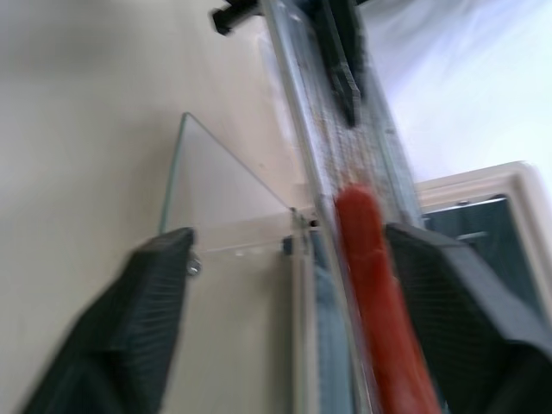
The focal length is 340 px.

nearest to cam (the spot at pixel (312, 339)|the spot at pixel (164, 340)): The spot at pixel (164, 340).
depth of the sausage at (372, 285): 95 millimeters.
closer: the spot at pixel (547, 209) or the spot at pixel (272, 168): The spot at pixel (547, 209).
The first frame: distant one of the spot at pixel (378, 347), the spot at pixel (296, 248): The spot at pixel (296, 248).
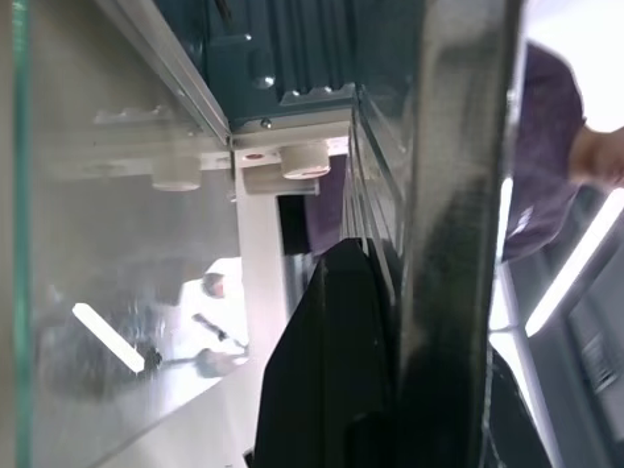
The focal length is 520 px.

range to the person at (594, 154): 936 millimeters.
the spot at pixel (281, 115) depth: 339 millimeters.
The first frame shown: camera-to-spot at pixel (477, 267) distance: 67 millimeters.
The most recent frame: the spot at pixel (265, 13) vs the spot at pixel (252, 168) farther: The spot at pixel (252, 168).
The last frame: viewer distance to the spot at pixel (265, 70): 325 millimeters.
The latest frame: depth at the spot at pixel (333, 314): 69 millimeters.
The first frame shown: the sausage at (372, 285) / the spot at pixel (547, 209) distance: 176 millimeters.
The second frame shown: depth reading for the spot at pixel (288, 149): 366 millimeters.
